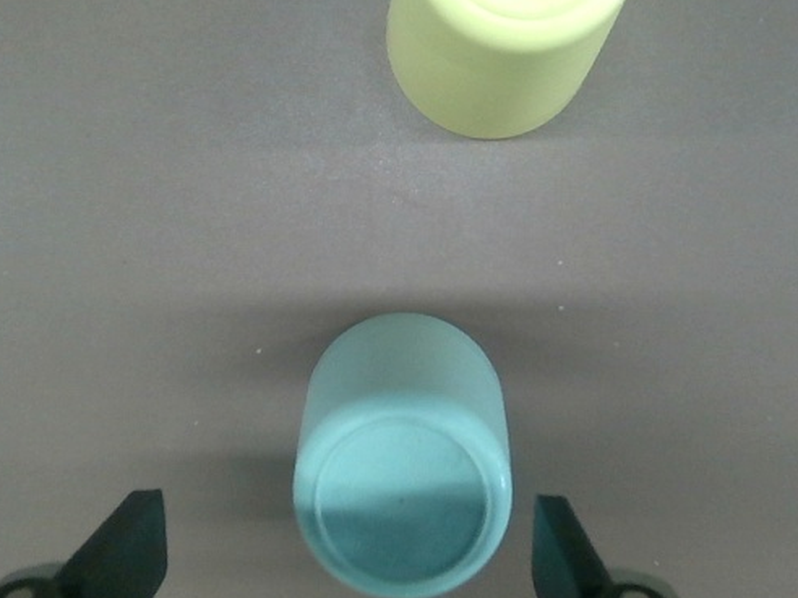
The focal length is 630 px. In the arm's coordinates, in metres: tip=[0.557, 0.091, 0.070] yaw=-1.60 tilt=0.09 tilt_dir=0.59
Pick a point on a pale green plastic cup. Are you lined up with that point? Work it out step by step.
Pale green plastic cup: pixel (401, 465)
Where the gripper would land: (355, 511)
Gap right in the image ~ 0.013 m
Gap up in the image ~ 0.014 m
Image right, in the arm's axes = (cos(yaw), sin(yaw)) = (cos(-1.60), sin(-1.60)) = (-0.029, -1.000)
Image up, in the arm's axes = (-sin(yaw), cos(yaw)) = (1.000, -0.029)
Move = gap right * image right + gap up * image up = 0.013 * (-0.029, -1.000) + 0.014 * (1.000, -0.029) = (0.014, -0.013) m
New position = tip + move = (0.557, 0.091) + (0.014, -0.013) = (0.571, 0.078) m
Distance to move = sqrt(0.014**2 + (-0.013)**2) = 0.019 m
Lined up (within 0.02 m)? 0.019 < 0.02, so yes
